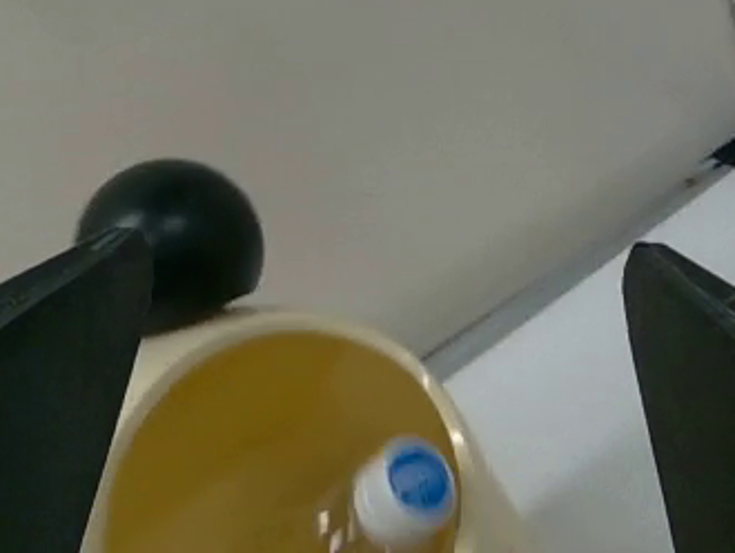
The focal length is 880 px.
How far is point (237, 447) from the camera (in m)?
0.33
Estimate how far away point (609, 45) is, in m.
0.72
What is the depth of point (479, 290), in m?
0.75
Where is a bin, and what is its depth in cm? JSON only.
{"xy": [183, 551], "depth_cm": 30.1}
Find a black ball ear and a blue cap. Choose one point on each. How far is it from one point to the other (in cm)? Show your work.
Black ball ear: at (168, 244), depth ≈ 31.3 cm
Blue cap: at (417, 484), depth ≈ 29.4 cm
Offset in the image plane ≈ 12.0 cm
Depth offset = 31.3 - 29.4 = 1.9 cm
Distance = √(offset in the image plane² + depth offset²) = √(12.0² + 1.9²) = 12.1 cm
